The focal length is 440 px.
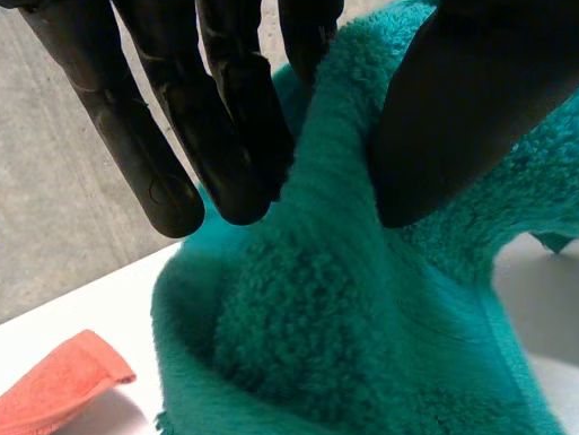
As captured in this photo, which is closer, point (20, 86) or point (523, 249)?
point (523, 249)

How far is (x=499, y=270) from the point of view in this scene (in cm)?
34.7

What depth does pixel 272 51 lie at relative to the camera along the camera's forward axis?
75.7cm

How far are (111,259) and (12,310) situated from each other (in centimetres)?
13.9

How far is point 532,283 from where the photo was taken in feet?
1.06

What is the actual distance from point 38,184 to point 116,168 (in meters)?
0.10

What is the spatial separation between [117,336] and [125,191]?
0.906ft

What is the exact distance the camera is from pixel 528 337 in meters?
0.27

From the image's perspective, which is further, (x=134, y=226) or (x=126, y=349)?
(x=134, y=226)

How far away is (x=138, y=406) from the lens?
318 millimetres

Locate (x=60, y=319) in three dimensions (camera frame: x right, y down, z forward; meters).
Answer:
(-0.277, 0.123, 0.532)

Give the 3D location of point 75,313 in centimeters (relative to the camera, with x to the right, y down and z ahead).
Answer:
(-26.0, 11.7, 53.5)

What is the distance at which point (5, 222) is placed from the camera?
574 millimetres

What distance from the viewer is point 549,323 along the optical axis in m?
0.28

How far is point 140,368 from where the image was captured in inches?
14.29

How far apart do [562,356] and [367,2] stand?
0.78 m

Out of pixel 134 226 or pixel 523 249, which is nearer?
pixel 523 249

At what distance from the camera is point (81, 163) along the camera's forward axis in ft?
2.02

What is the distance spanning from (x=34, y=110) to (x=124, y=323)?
0.32m

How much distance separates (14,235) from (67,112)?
0.582 feet

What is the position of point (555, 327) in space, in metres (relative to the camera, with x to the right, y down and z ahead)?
(0.169, 0.069, 0.275)
